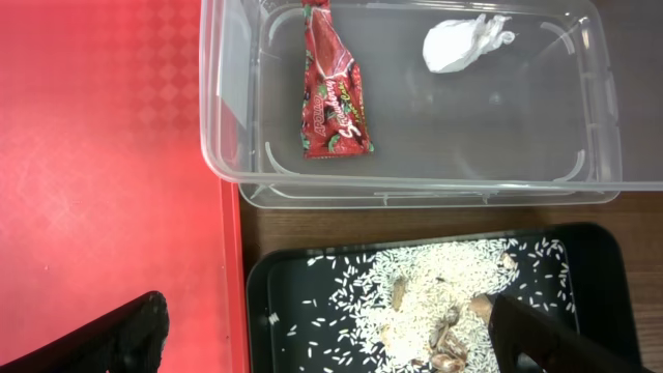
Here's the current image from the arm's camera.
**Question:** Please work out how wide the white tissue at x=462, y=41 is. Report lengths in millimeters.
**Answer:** 33 millimeters, roughly.

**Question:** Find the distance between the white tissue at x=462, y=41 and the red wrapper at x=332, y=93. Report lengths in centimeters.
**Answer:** My estimate is 10.9 centimeters.

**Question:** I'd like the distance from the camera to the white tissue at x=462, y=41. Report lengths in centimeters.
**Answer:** The white tissue at x=462, y=41 sits about 26.0 centimeters away.

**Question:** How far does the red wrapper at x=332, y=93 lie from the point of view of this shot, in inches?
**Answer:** Looks like 10.5 inches.

